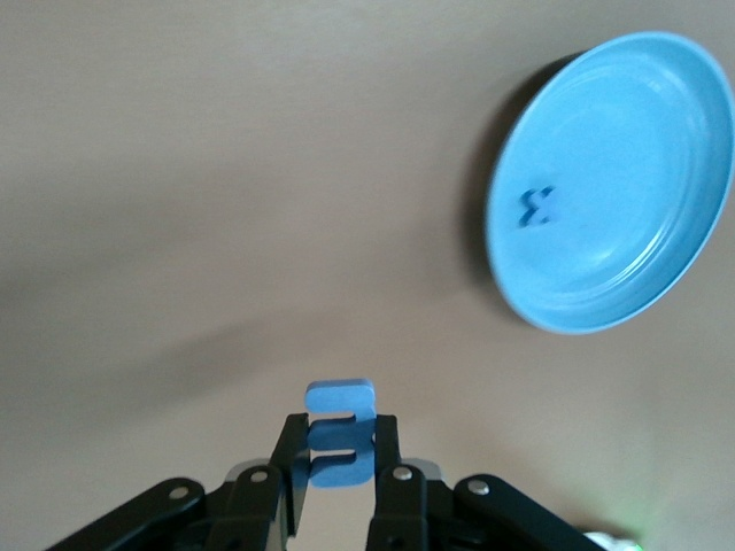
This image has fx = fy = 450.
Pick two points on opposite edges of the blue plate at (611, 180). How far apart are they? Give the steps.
Real span ≈ 19.6 cm
Opposite edges: (538, 326), (683, 38)
Span in pixels = √((683 − 538)² + (326 − 38)²) = 322 px
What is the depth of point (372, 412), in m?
0.15
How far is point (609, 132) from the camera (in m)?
0.30
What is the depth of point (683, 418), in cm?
44.7
